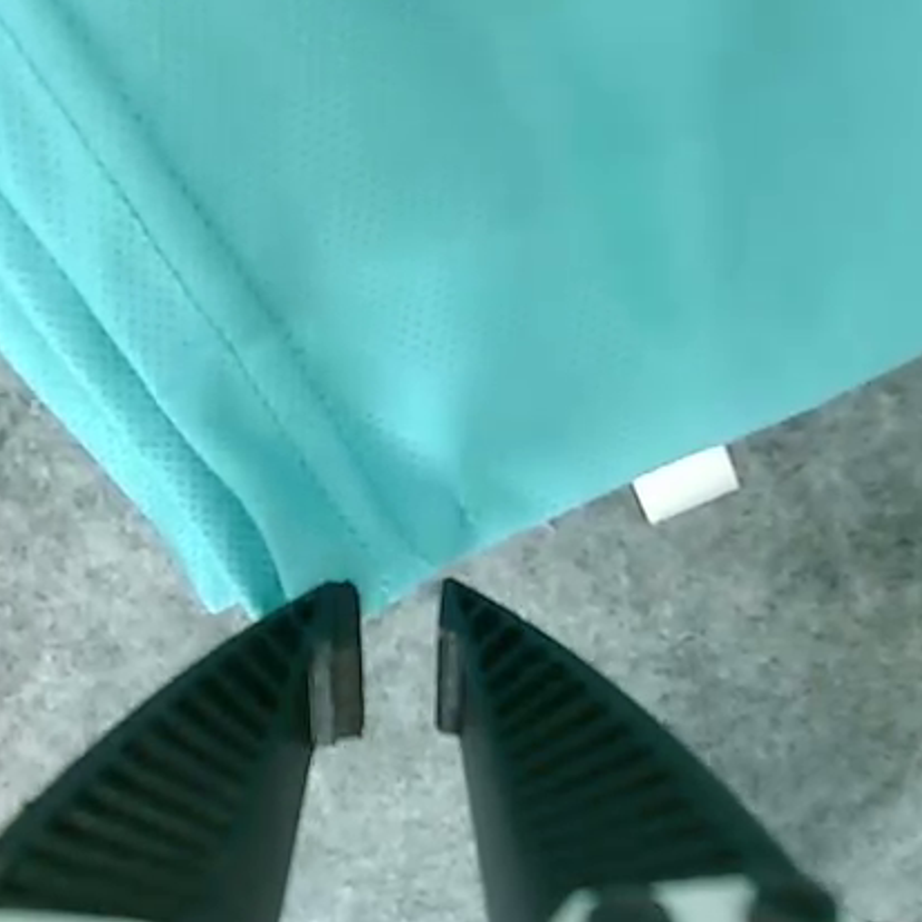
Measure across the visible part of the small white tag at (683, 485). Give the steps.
Actual span ≈ 1.4 cm
Endpoints: (640, 504), (732, 464)
Span in the image = √((732 - 640)² + (504 - 464)²) = 100 px
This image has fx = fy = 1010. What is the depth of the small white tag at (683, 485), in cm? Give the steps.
Distance = focal length · actual span / span in the image = 1010 · 1.4 / 100 = 14.1 cm
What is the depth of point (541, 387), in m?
0.139
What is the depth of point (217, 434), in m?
0.135
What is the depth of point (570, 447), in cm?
14.3
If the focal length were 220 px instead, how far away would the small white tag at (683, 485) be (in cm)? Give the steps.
Distance = focal length · actual span / span in the image = 220 · 1.4 / 100 = 3.1 cm
